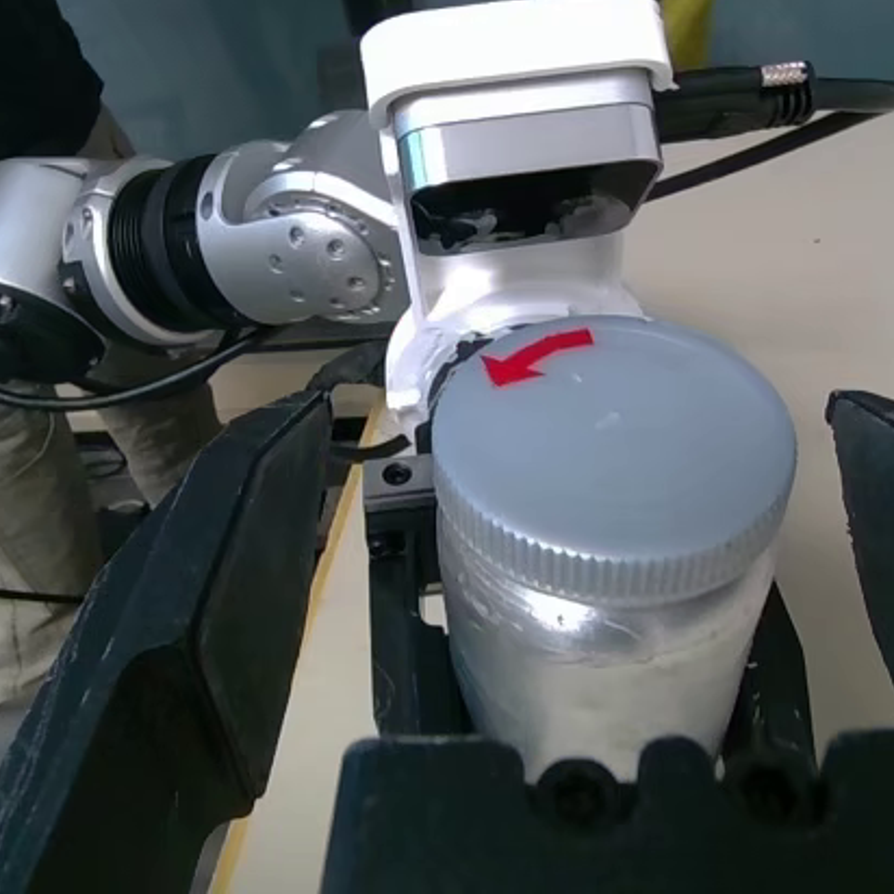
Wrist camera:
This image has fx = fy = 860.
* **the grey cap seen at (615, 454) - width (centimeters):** 4.7
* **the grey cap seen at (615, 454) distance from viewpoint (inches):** 4.4
